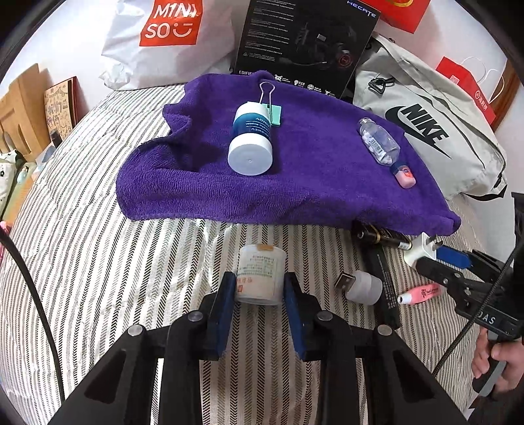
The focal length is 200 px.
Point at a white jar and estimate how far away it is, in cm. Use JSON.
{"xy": [260, 278], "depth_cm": 10.5}
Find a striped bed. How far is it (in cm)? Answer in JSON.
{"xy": [98, 261], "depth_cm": 11.0}
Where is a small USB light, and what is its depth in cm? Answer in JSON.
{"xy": [361, 285], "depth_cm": 12.4}
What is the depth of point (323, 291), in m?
0.14
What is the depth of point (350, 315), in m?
0.13
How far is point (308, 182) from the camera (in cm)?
17.9
